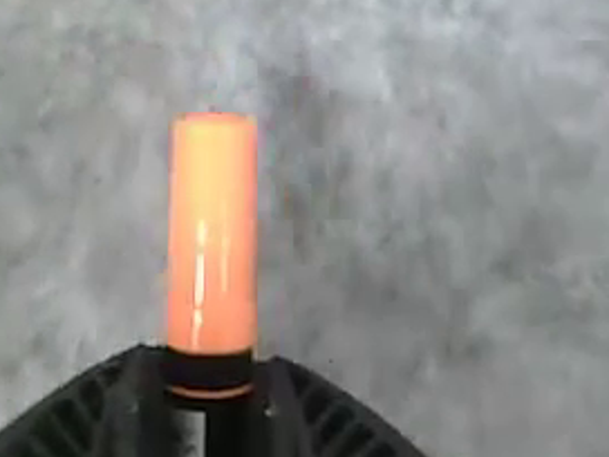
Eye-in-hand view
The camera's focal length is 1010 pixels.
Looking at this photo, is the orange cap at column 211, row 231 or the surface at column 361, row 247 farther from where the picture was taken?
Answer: The surface at column 361, row 247 is more distant.
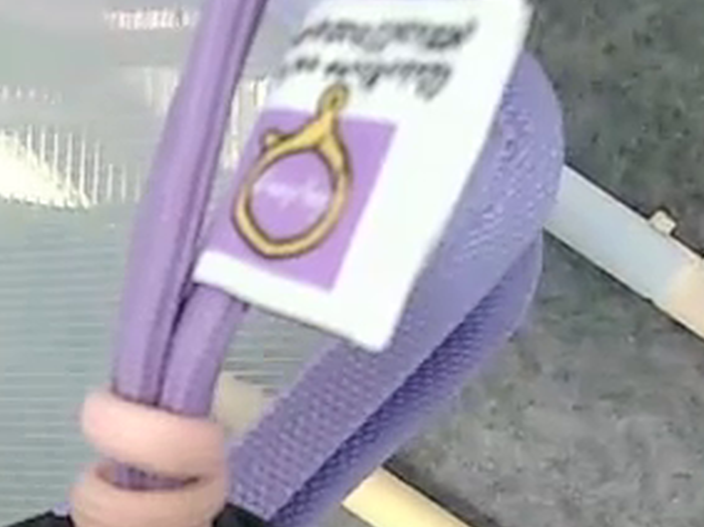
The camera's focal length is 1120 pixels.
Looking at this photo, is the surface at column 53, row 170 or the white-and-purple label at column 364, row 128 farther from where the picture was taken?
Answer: The surface at column 53, row 170 is more distant.
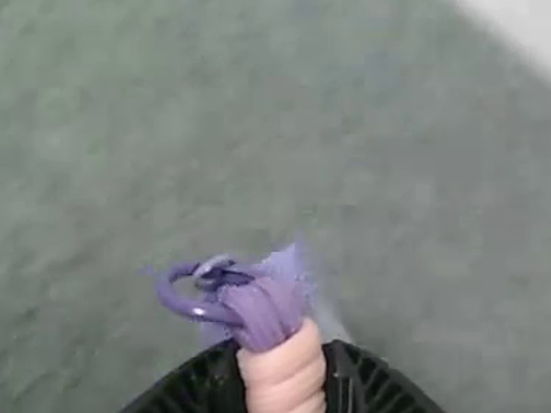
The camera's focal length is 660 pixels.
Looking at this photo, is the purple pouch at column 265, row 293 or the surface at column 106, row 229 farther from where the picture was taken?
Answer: The surface at column 106, row 229 is more distant.
